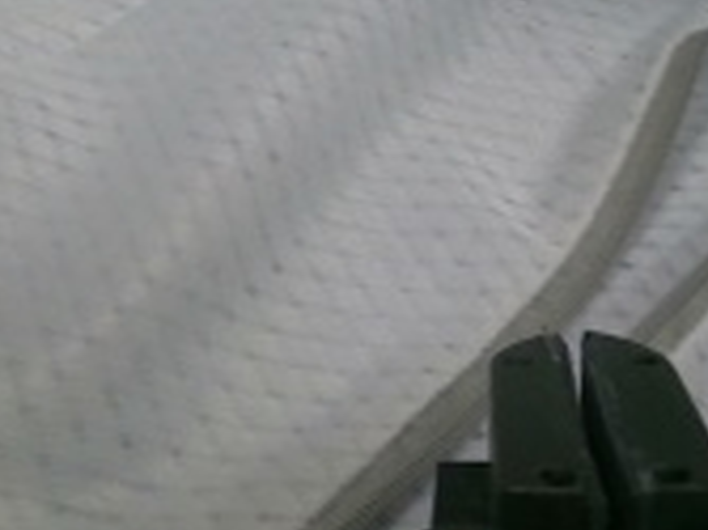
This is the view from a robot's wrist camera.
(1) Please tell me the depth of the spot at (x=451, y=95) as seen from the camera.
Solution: 7.3 in
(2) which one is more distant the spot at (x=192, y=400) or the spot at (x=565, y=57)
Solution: The spot at (x=565, y=57)
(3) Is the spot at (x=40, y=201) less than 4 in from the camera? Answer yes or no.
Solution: No
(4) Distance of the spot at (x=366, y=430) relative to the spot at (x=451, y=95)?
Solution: 3.0 in
